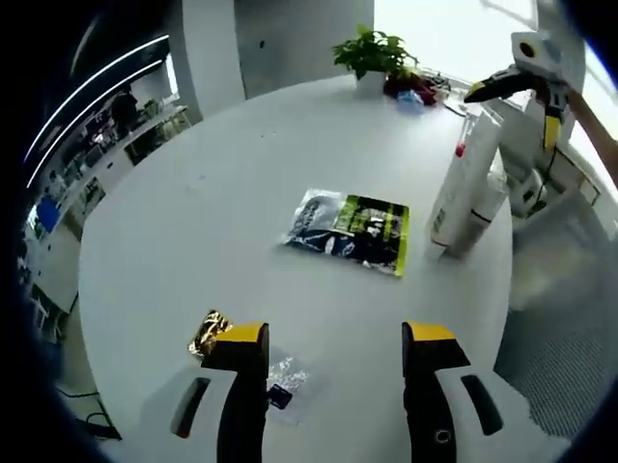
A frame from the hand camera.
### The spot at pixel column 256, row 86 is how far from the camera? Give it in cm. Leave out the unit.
233.2

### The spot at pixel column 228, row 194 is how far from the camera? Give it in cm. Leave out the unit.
33.0

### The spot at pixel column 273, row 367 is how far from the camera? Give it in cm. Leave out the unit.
16.8

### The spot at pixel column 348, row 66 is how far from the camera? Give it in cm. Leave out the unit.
67.2

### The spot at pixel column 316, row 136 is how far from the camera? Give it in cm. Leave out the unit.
45.3

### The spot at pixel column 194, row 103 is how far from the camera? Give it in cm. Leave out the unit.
165.7

